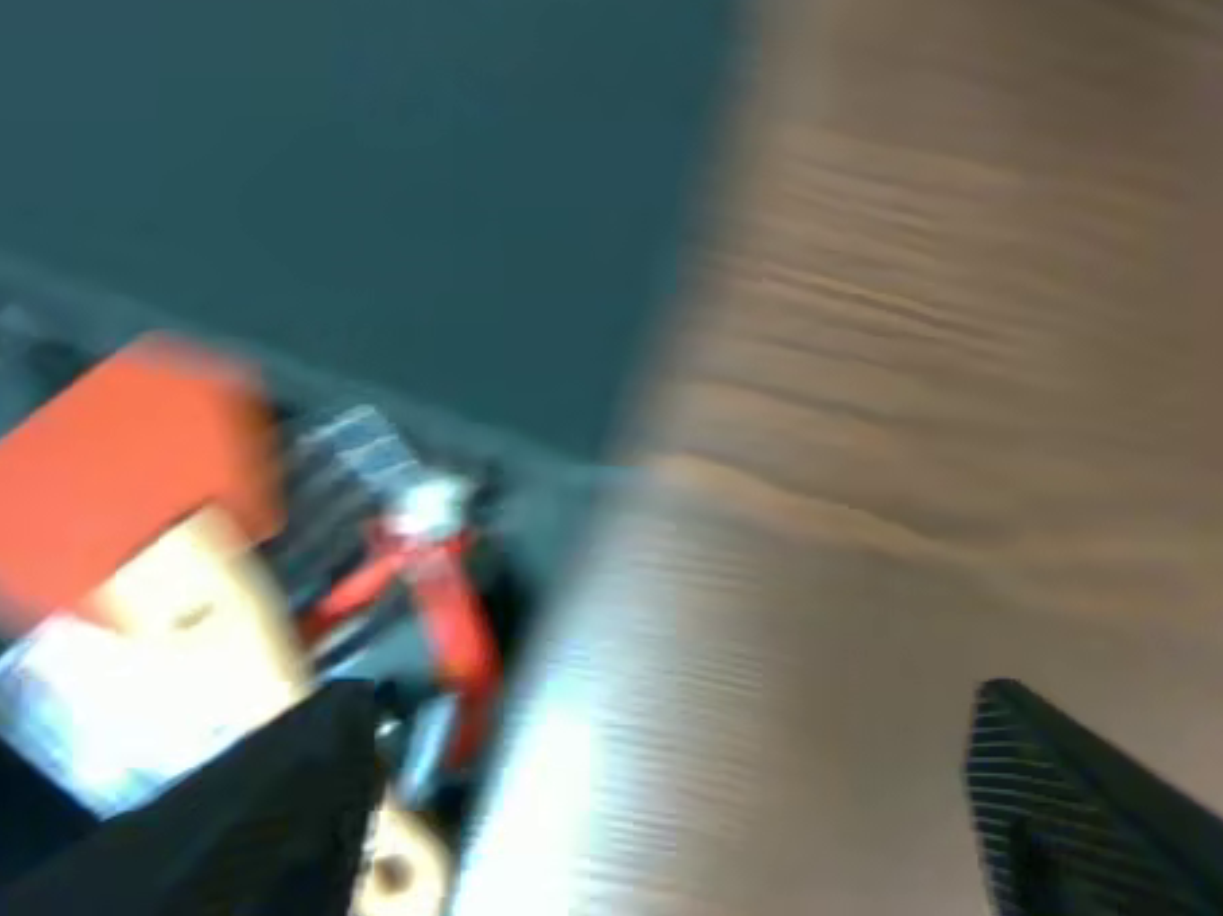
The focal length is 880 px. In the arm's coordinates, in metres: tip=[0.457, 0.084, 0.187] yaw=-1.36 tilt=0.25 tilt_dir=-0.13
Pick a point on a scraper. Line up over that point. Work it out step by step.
Scraper: at (98, 499)
Where the gripper would land: (620, 422)
Offset right in the picture ≈ -0.148 m
Offset up in the picture ≈ -0.015 m
Picture right, in the arm's axes = (cos(yaw), sin(yaw)) = (cos(-1.36), sin(-1.36)) = (0.209, -0.978)
Picture up, in the arm's axes = (-sin(yaw), cos(yaw)) = (0.978, 0.209)
Move = offset right × picture right + offset up × picture up = -0.148 × (0.209, -0.978) + (-0.015) × (0.978, 0.209) = (-0.046, 0.142) m
Goal = tip + move = (0.457, 0.084) + (-0.046, 0.142) = (0.411, 0.226) m
Distance to move = √((-0.046)² + 0.142²) = 0.149 m
Lined up before moving (within 0.02 m)? 0.149 ≥ 0.02, so no
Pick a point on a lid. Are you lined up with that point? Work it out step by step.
Lid: at (300, 168)
Where the gripper would land: (620, 422)
Offset right in the picture ≈ -0.078 m
Offset up in the picture ≈ 0.073 m
Picture right, in the arm's axes = (cos(yaw), sin(yaw)) = (cos(-1.36), sin(-1.36)) = (0.209, -0.978)
Picture up, in the arm's axes = (-sin(yaw), cos(yaw)) = (0.978, 0.209)
Move = offset right × picture right + offset up × picture up = -0.078 × (0.209, -0.978) + 0.073 × (0.978, 0.209) = (0.055, 0.092) m
Goal = tip + move = (0.457, 0.084) + (0.055, 0.092) = (0.512, 0.176) m
Distance to move = √(0.055² + 0.092²) = 0.107 m
Lined up (within 0.02 m)? 0.107 ≥ 0.02, so no
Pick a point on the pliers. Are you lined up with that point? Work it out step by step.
Pliers: at (432, 596)
Where the gripper would land: (620, 422)
Offset right in the picture ≈ -0.059 m
Offset up in the picture ≈ -0.049 m
Picture right, in the arm's axes = (cos(yaw), sin(yaw)) = (cos(-1.36), sin(-1.36)) = (0.209, -0.978)
Picture up, in the arm's axes = (-sin(yaw), cos(yaw)) = (0.978, 0.209)
Move = offset right × picture right + offset up × picture up = -0.059 × (0.209, -0.978) + (-0.049) × (0.978, 0.209) = (-0.060, 0.047) m
Goal = tip + move = (0.457, 0.084) + (-0.060, 0.047) = (0.397, 0.131) m
Distance to move = √((-0.060)² + 0.047²) = 0.076 m
Lined up (within 0.02 m)? 0.076 ≥ 0.02, so no
